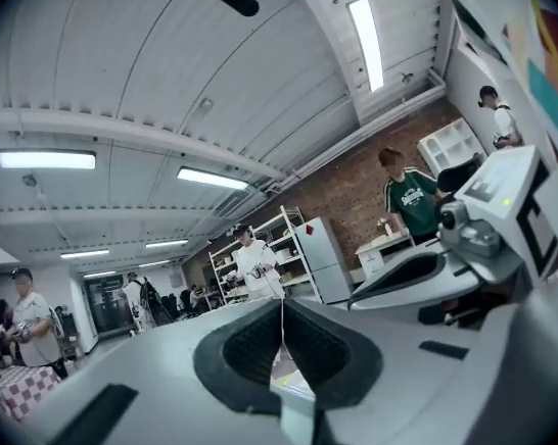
**Find the depth of the surface at (234, 95).**
4.7 ft

**Find the depth of the surface at (310, 288).**
10.5 ft

**Find the depth of the surface at (328, 230).**
8.8 ft

